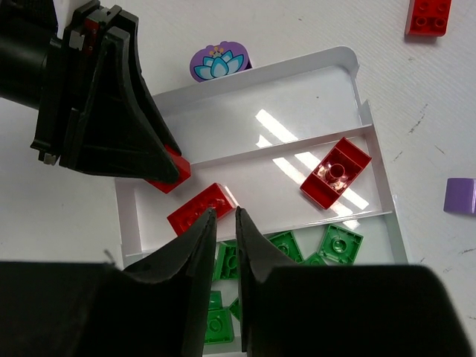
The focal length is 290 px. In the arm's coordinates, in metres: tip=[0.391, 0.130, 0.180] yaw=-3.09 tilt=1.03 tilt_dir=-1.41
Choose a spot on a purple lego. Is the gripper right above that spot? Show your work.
Purple lego: at (461, 195)
Where the gripper would land: (260, 219)
Gap right in the picture ≈ 0.185 m
Gap up in the picture ≈ 0.022 m
Picture right, in the arm's axes = (cos(yaw), sin(yaw)) = (cos(-3.09), sin(-3.09)) = (-0.999, -0.052)
Picture up, in the arm's axes = (-sin(yaw), cos(yaw)) = (0.052, -0.999)
Move = gap right × picture right + gap up × picture up = 0.185 × (-0.999, -0.052) + 0.022 × (0.052, -0.999) = (-0.184, -0.032) m
New position = tip + move = (0.391, 0.130) + (-0.184, -0.032) = (0.207, 0.098) m
Length of the move = √((-0.184)² + (-0.032)²) = 0.187 m
Lined up (within 0.02 m)? 0.187 ≥ 0.02, so no
